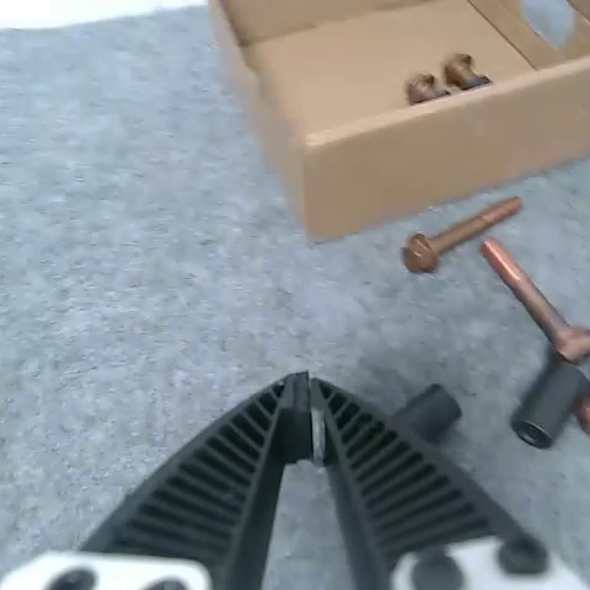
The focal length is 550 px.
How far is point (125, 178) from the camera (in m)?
0.314
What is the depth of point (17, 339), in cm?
25.9
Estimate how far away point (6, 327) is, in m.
0.263
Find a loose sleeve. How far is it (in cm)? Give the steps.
Pixel: (425, 412)
Endpoints: (413, 398), (446, 431)
Apparent size = √((446 - 413)² + (431 - 398)²) = 47 px
Actual size ≈ 1.8 cm
Distance from the camera = focal length · actual size / apparent size = 550 · 1.8 / 47 = 21.1 cm
